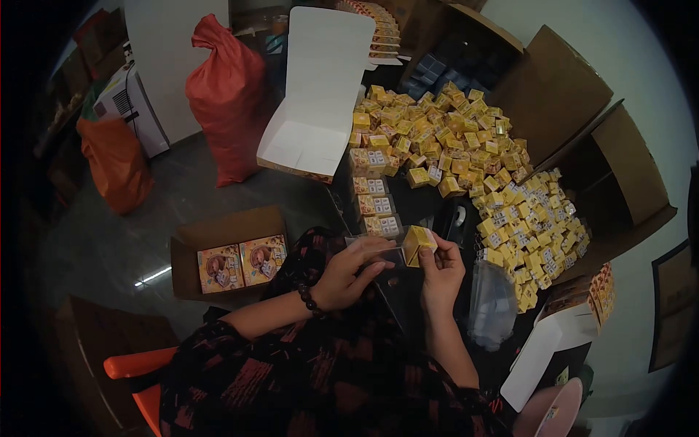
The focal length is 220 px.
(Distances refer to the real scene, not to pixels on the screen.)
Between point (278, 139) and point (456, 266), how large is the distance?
543 millimetres

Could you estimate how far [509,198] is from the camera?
1.907 ft

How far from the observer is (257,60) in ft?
2.109

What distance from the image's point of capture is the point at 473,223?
0.602 meters

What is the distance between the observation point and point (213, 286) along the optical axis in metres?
0.708

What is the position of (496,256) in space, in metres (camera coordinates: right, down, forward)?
(0.373, 0.110, 0.548)

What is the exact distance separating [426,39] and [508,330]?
3.459ft

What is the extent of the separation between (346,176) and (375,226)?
0.153 m

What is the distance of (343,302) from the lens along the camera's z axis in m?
0.308

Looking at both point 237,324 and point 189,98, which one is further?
point 189,98

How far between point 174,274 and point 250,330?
19.73 inches

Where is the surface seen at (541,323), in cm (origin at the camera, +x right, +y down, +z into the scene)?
(57.8, 34.6, 50.1)

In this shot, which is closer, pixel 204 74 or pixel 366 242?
pixel 366 242

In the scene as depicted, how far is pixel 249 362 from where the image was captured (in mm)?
180

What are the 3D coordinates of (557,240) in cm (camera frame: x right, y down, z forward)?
(61.3, 7.3, 51.4)

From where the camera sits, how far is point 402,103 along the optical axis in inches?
24.72

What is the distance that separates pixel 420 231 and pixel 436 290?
3.72 inches

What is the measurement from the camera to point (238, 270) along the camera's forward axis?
2.522ft

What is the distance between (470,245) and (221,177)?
1240 millimetres

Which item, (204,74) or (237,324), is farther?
(204,74)

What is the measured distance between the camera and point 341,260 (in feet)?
1.008
